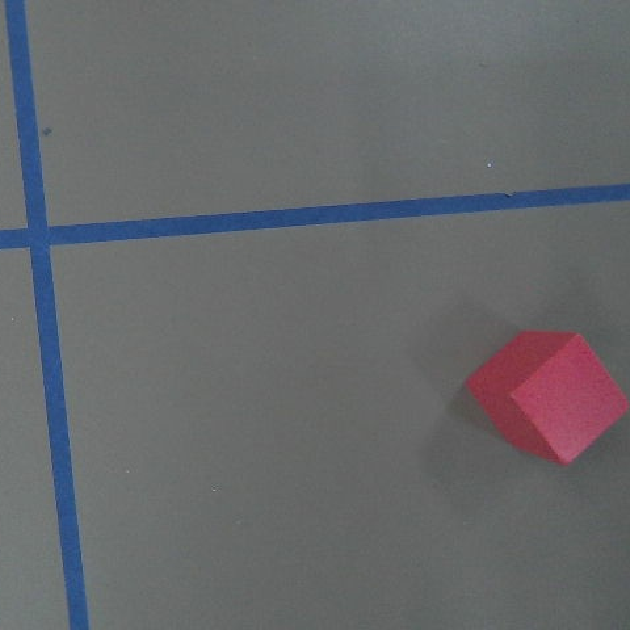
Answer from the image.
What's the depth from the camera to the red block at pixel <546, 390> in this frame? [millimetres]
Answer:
310 millimetres.
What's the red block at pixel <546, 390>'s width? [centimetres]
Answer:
6.6 centimetres.
